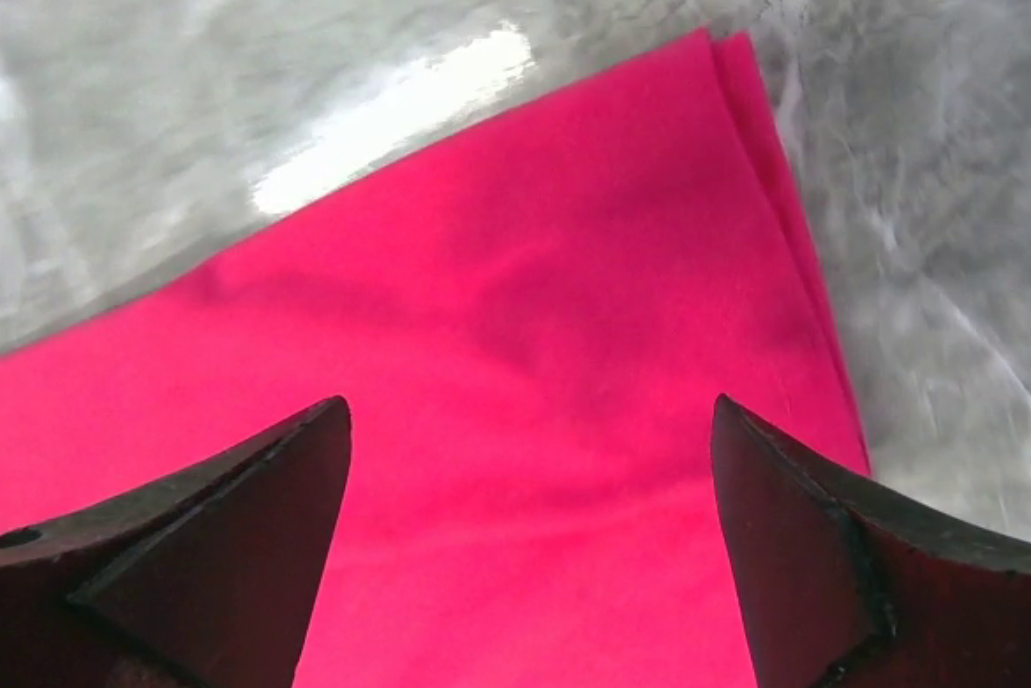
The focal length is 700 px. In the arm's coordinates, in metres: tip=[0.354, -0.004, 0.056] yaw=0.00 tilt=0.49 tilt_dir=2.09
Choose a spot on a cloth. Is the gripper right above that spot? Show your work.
Cloth: pixel (531, 306)
Going straight down, the gripper lands at: (571, 335)
Gap right in the image ≈ -0.011 m
Gap up in the image ≈ 0.008 m
Image right, in the arm's axes = (cos(yaw), sin(yaw)) = (cos(0.00), sin(0.00)) = (1.000, 0.000)
Image up, in the arm's axes = (-sin(yaw), cos(yaw)) = (0.000, 1.000)
Move = gap right * image right + gap up * image up = -0.011 * (1.000, 0.000) + 0.008 * (0.000, 1.000) = (-0.011, 0.008) m
Target = tip + move = (0.354, -0.004) + (-0.011, 0.008) = (0.343, 0.004) m
Length of the move = sqrt((-0.011)^2 + 0.008^2) = 0.014 m
Lined up (within 0.02 m)? 0.014 < 0.02, so yes
